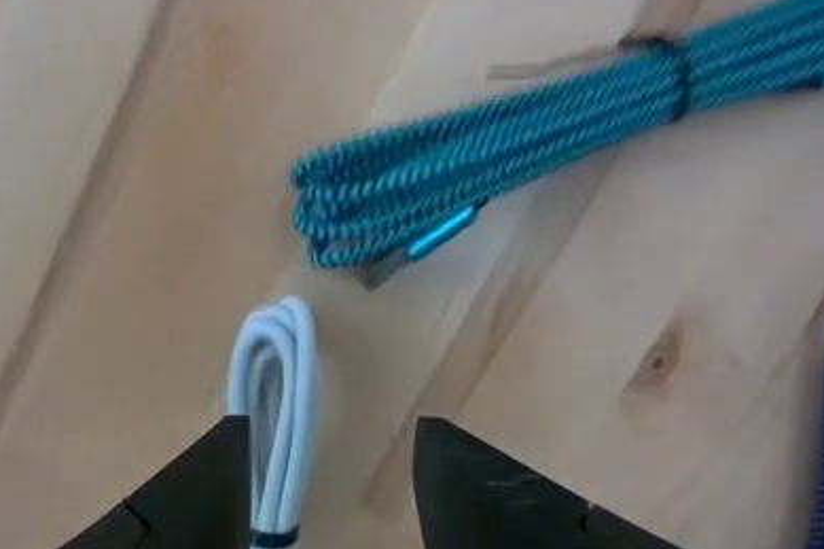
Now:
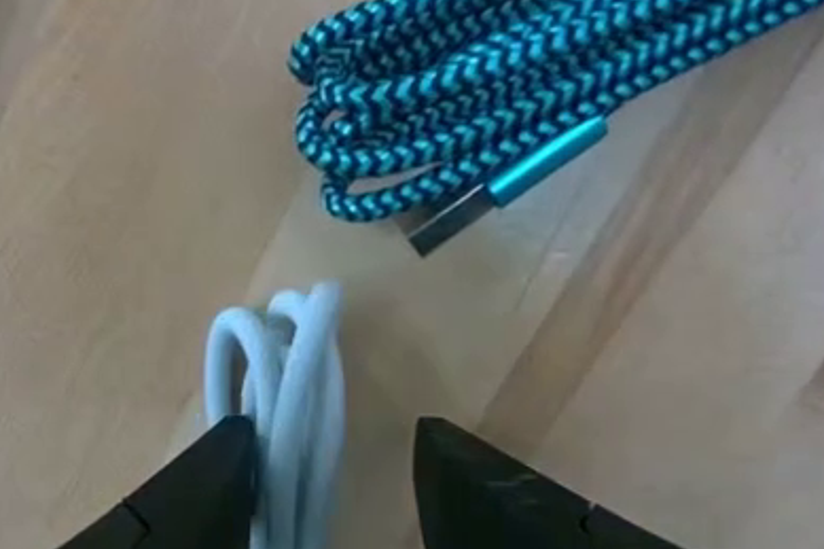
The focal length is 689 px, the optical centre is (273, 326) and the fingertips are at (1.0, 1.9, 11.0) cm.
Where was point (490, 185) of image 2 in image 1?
[408, 248]
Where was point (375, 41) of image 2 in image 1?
[341, 164]
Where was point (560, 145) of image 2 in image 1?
[449, 225]
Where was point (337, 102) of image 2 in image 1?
[317, 199]
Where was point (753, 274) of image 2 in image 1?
[582, 313]
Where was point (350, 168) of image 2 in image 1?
[324, 237]
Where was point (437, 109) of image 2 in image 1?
[376, 201]
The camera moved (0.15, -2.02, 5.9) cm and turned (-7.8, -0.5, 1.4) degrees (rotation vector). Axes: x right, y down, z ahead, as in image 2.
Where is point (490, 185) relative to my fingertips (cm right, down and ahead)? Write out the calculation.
Match in image 1: (408, 248)
Lens distortion: small
Corrected for the turn = (408, 248) rotated by (7.8, 0.5, -1.4) degrees = (415, 147)
Shift in x = 415 − 490 = -75 px
Pixels from centre = 415 − 273 = 142 px
Depth = (focal length × move right − pixels from centre × move ahead) / shift = (689 × 0.15 − 142 × 5.9) / (-75) = (103.35 − 837.8) / (-75) = -734.45 / (-75) = 9.8 cm
Right of the camera = (x − centre x) × depth / focal length = (490 − 273) × 9.8 / 689 = 3.1 cm
Down from the camera = (y − centre y) × depth / focal length = (185 − 326) × 9.8 / 689 = -2.0 cm
Offset = (right, down, depth) − fingertips = (3.1, -2.0, 9.8) − (1.0, 1.9, 11.0) = (2.1, -3.9, -1.2) cm
Would the fingertips close on that exact spot? no
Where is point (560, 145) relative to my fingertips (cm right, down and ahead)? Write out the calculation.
Match in image 1: (449, 225)
Lens distortion: small
Corrected for the turn = (449, 225) rotated by (7.8, 0.5, -1.4) degrees = (457, 122)
Shift in x = 457 − 560 = -103 px
Pixels from centre = 457 − 273 = 184 px
Depth = (focal length × move right − pixels from centre × move ahead) / shift = (689 × 0.15 − 184 × 5.9) / (-103) = (103.35 − 1085.6) / (-103) = -982.25 / (-103) = 9.5 cm
Right of the camera = (x − centre x) × depth / focal length = (560 − 273) × 9.5 / 689 = 4.0 cm
Down from the camera = (y − centre y) × depth / focal length = (145 − 326) × 9.5 / 689 = -2.5 cm
Offset = (right, down, depth) − fingertips = (4.0, -2.5, 9.5) − (1.0, 1.9, 11.0) = (3.0, -4.4, -1.5) cm
Would the fingertips close on that exact spot? no
